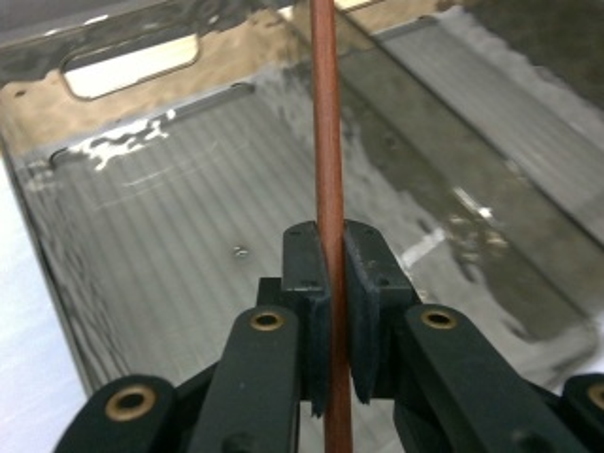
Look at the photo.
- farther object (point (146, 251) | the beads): beads not visible
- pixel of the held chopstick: (329, 123)
